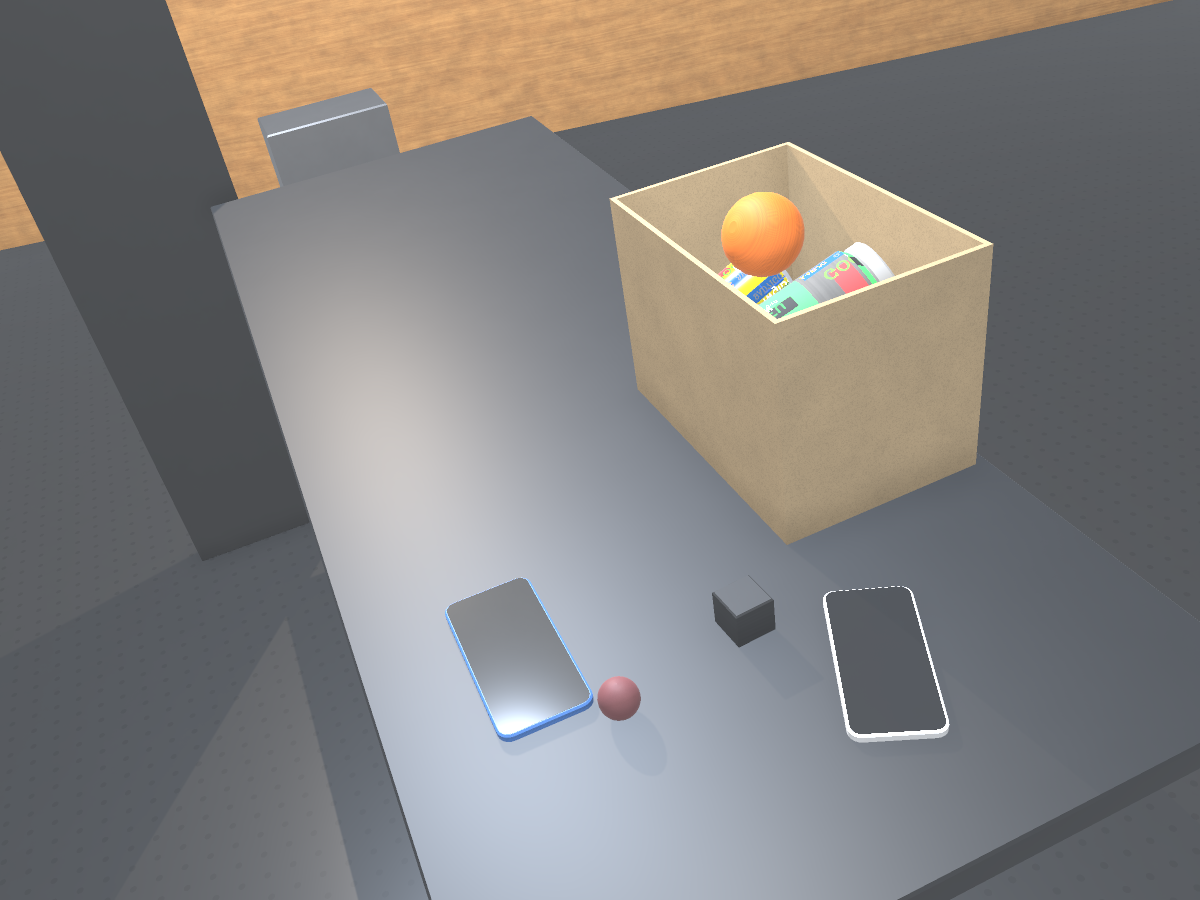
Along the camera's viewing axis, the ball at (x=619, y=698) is 30.3 inches out.
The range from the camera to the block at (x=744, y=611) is 32.0 inches.
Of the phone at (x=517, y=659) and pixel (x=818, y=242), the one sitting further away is pixel (x=818, y=242).
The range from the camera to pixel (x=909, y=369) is 34.2 inches.
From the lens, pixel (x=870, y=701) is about 29.9 inches away.
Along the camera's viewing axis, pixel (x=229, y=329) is 76.3 inches out.
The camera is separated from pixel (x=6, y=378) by 116.2 inches.
